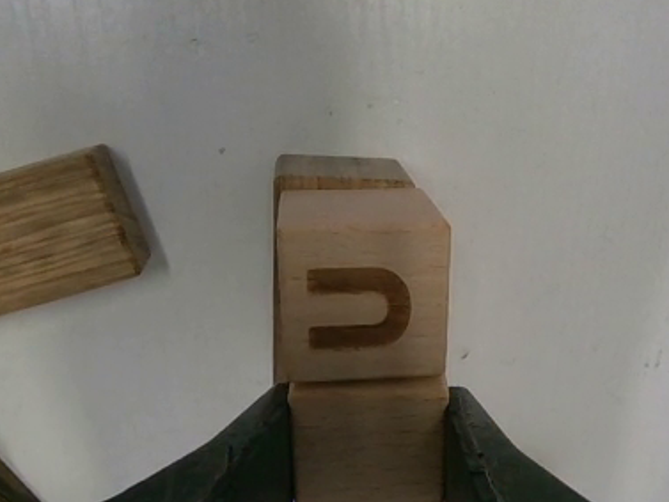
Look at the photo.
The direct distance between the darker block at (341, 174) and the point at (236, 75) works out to 37 millimeters.
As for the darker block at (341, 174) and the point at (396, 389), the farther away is the darker block at (341, 174).
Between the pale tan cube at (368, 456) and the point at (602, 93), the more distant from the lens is the point at (602, 93).
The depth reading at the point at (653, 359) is 195 millimeters.
